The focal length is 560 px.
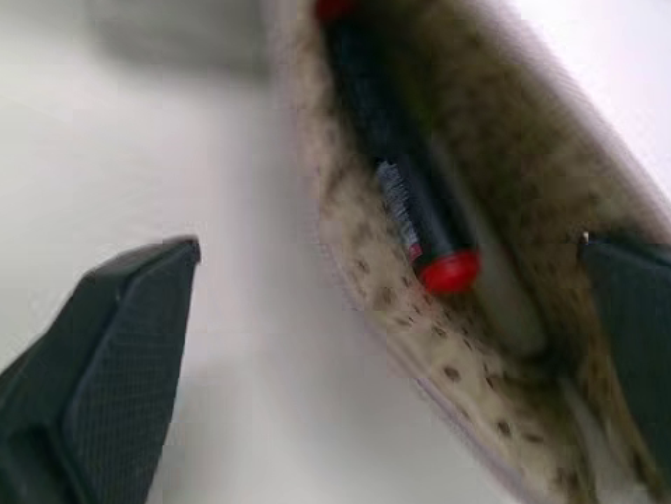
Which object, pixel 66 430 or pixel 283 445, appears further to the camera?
pixel 283 445

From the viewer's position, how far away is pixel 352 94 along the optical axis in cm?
15.2

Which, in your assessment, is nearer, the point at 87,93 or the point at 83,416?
the point at 83,416

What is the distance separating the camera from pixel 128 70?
151mm

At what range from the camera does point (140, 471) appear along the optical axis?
75 mm

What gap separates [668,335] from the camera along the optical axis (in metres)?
0.076

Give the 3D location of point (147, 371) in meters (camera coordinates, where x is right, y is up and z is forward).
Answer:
(-0.026, -0.016, 0.077)

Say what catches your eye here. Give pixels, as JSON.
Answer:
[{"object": "highlighter", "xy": [496, 291]}]

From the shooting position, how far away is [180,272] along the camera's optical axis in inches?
3.61

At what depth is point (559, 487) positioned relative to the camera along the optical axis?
0.109m

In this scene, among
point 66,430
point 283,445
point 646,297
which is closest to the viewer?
point 66,430

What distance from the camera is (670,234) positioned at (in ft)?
0.296

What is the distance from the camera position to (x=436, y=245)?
0.138 metres

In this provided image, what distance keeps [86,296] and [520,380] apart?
10.8cm

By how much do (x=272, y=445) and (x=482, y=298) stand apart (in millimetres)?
69

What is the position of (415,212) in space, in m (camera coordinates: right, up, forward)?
(0.020, 0.010, 0.140)

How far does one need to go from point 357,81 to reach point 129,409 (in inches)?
4.41
